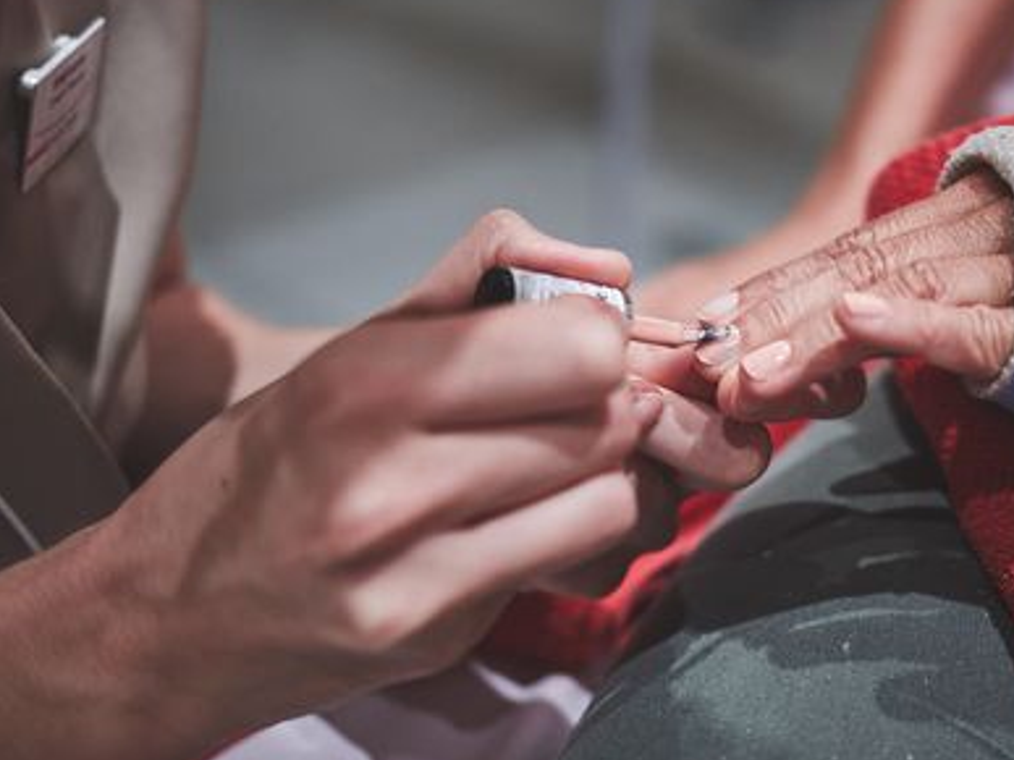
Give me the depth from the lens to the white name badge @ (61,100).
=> 60.2cm
